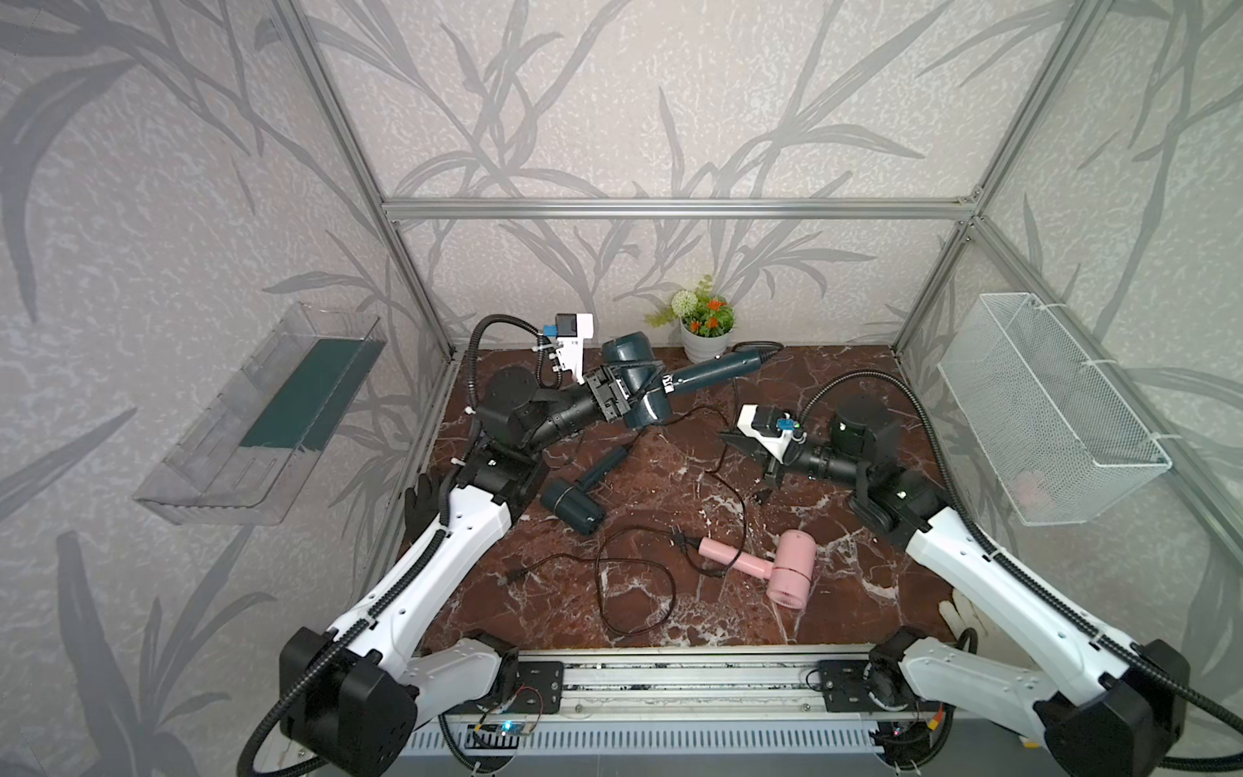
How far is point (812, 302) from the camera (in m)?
1.177
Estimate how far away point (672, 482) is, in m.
0.986
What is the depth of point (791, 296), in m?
1.169
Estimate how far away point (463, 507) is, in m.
0.505
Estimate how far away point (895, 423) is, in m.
0.526
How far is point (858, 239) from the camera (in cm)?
104.7
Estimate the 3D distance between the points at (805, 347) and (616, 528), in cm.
66.9
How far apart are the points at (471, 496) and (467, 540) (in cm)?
5.1
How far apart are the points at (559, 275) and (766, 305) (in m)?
0.508
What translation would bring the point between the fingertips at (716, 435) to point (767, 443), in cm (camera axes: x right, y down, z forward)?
4.9, 0.0, -9.9
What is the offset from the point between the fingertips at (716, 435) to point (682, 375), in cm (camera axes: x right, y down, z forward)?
-5.2, -8.4, -5.3
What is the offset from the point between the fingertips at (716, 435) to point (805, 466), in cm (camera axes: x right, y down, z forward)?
10.2, 3.2, -7.5
